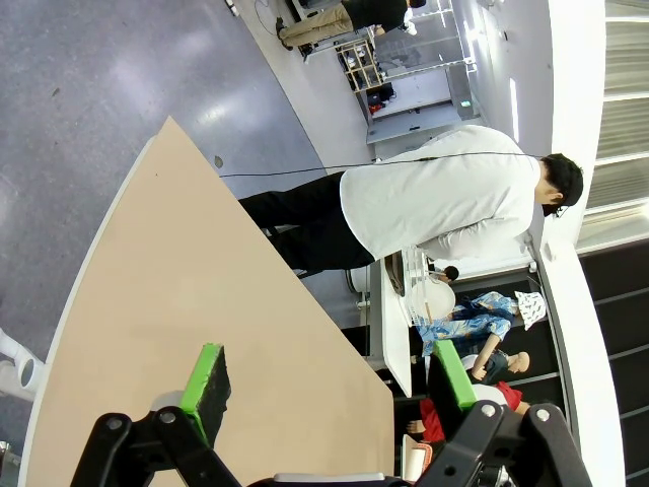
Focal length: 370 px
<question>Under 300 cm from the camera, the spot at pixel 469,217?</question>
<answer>yes</answer>
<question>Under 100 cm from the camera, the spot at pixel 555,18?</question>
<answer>no</answer>
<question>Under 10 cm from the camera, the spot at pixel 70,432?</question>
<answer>no</answer>
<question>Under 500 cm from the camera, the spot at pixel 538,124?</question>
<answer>yes</answer>
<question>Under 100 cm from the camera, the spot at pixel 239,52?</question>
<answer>no</answer>
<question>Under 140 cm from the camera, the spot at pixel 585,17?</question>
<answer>no</answer>
